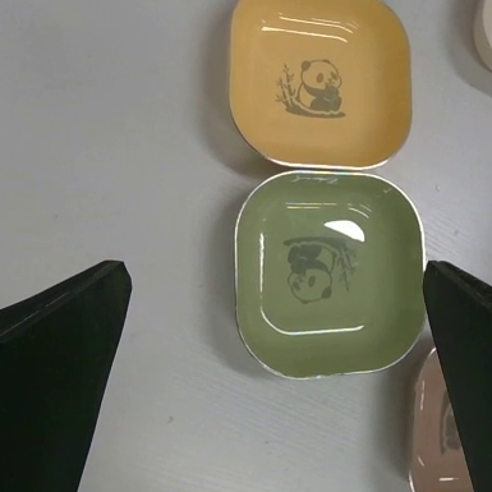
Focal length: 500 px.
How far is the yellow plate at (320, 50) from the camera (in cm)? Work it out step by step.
True size ≈ 14.0 cm
Opposite edges: (230, 72), (409, 72)
Size in pixels = 409 - 230 = 179 px
Depth = focal length * true size / size in pixels = 500 * 14.0 / 179 = 39.1 cm
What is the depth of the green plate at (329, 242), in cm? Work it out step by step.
True size ≈ 14.6 cm
Opposite edges: (330, 173), (330, 375)
Size in pixels = 375 - 173 = 202 px
Depth = focal length * true size / size in pixels = 500 * 14.6 / 202 = 36.1 cm
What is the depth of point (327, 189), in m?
0.375
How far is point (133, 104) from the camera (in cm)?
35.6
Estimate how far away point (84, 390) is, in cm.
11.9
